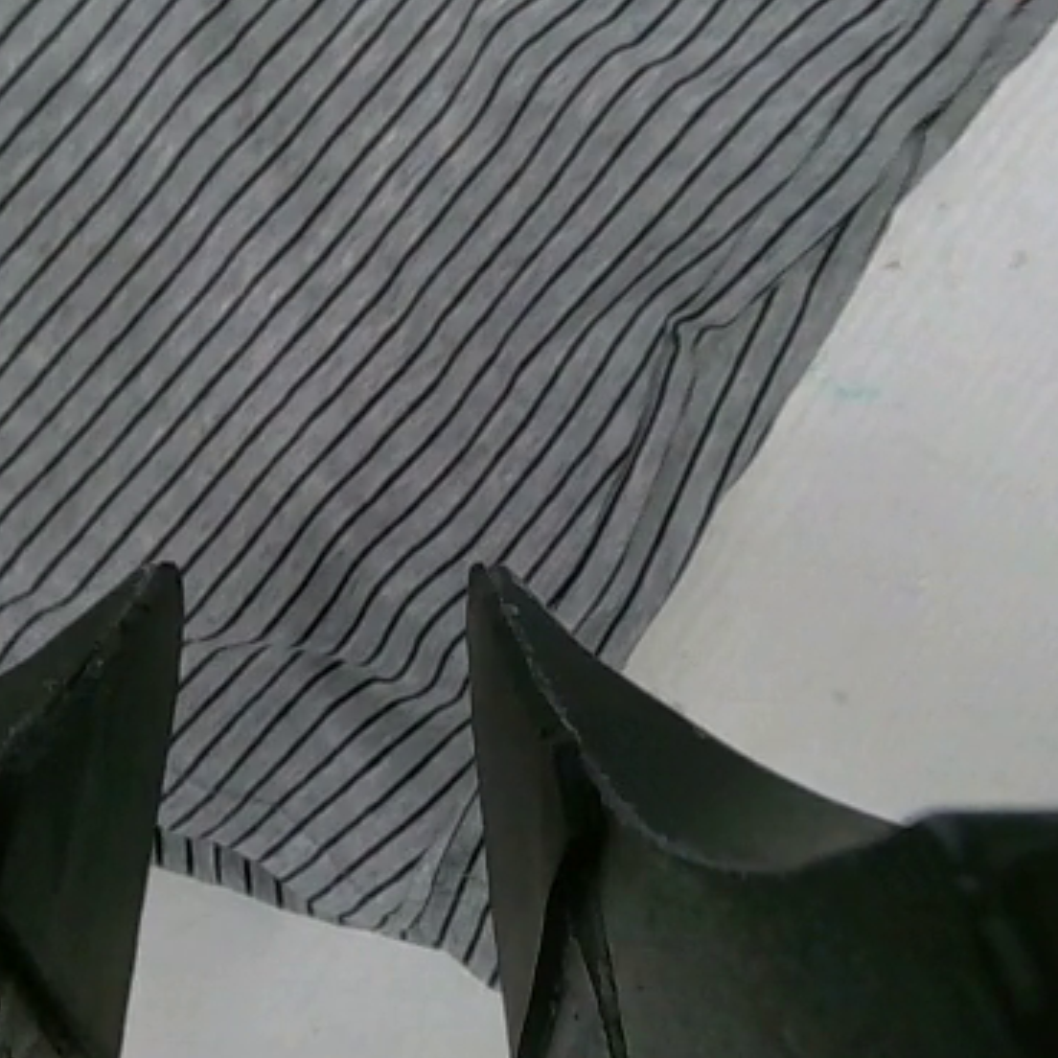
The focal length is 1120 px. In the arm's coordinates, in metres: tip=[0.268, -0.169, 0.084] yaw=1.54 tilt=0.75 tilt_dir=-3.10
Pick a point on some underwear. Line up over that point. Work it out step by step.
Underwear: pixel (314, 188)
Spot straight below the gripper: (365, 494)
Offset right in the image ≈ -0.010 m
Offset up in the image ≈ 0.058 m
Image right, in the arm's axes = (cos(yaw), sin(yaw)) = (cos(1.54), sin(1.54)) = (0.031, 1.000)
Image up, in the arm's axes = (-sin(yaw), cos(yaw)) = (-1.000, 0.031)
Move = offset right · image right + offset up · image up = -0.010 · (0.031, 1.000) + 0.058 · (-1.000, 0.031) = (-0.058, -0.008) m
Target = tip + move = (0.268, -0.169) + (-0.058, -0.008) = (0.210, -0.177) m
Length of the move = √((-0.058)² + (-0.008)²) = 0.059 m
Lined up already (within 0.02 m)? 0.059 ≥ 0.02, so no
